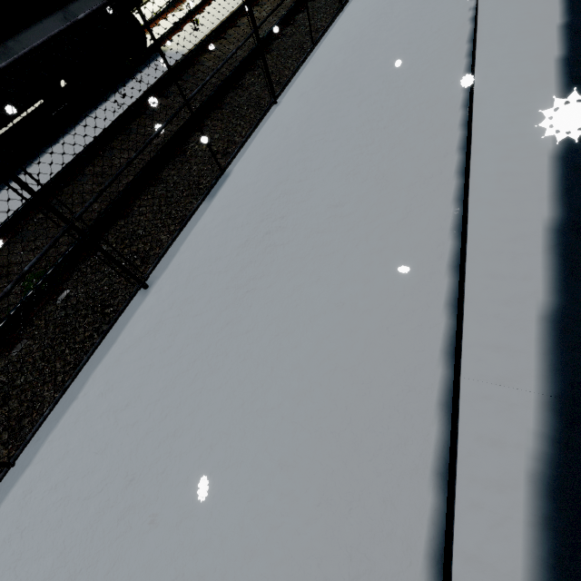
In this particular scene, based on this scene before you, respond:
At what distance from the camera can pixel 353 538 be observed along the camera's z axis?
2107 millimetres

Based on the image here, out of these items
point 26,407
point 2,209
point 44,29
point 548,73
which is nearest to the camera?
point 26,407

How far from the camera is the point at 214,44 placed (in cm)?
777

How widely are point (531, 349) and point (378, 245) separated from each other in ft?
6.01

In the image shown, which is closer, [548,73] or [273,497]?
[273,497]

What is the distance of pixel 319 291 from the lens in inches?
130

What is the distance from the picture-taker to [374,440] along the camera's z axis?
2.40m

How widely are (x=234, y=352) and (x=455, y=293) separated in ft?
7.77

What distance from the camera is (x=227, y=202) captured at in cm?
413

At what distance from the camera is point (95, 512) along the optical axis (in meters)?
2.60

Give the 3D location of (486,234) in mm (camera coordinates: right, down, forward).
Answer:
(1768, -504, 2625)

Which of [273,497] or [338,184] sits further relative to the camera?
[338,184]

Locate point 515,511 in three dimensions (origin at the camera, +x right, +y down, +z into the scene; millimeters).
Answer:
(1269, 1248, 1641)

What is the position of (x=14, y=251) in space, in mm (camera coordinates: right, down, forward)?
(-4412, -632, 4652)

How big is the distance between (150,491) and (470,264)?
350cm

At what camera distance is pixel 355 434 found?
247cm

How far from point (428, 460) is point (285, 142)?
4.46 metres

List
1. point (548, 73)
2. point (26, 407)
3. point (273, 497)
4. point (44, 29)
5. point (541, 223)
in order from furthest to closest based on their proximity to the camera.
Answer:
point (44, 29)
point (548, 73)
point (26, 407)
point (541, 223)
point (273, 497)

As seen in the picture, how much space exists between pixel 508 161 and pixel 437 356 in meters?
2.19

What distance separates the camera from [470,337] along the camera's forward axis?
2203 mm

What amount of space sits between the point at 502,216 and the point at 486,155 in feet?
2.98

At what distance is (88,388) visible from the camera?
3.05 meters

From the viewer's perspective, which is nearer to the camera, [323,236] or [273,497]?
[273,497]
